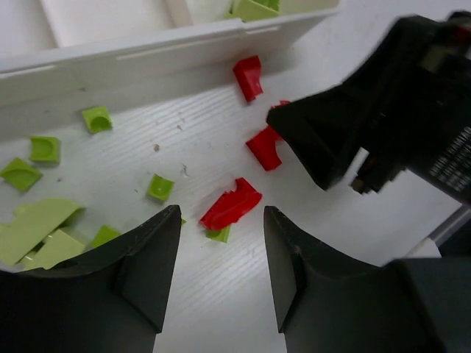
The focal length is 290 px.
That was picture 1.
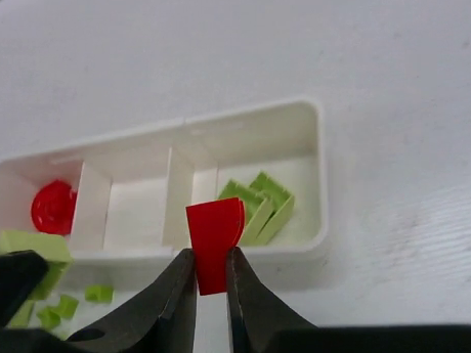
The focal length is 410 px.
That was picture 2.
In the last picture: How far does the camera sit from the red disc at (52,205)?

363 millimetres.

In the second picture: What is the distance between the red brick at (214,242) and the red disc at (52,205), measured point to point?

276 millimetres.

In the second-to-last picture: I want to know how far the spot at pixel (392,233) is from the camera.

294 millimetres.

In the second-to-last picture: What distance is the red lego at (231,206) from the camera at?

212 millimetres.

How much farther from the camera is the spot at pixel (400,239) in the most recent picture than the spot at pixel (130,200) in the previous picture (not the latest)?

45 millimetres.

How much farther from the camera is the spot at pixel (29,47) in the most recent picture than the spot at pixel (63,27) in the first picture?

314 millimetres.

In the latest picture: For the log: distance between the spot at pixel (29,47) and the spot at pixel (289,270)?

448 millimetres.

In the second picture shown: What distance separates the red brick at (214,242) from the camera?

139 millimetres.

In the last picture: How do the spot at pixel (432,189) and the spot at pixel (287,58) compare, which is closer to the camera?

The spot at pixel (432,189).

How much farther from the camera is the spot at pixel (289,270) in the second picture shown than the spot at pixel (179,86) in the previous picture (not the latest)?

46 millimetres.

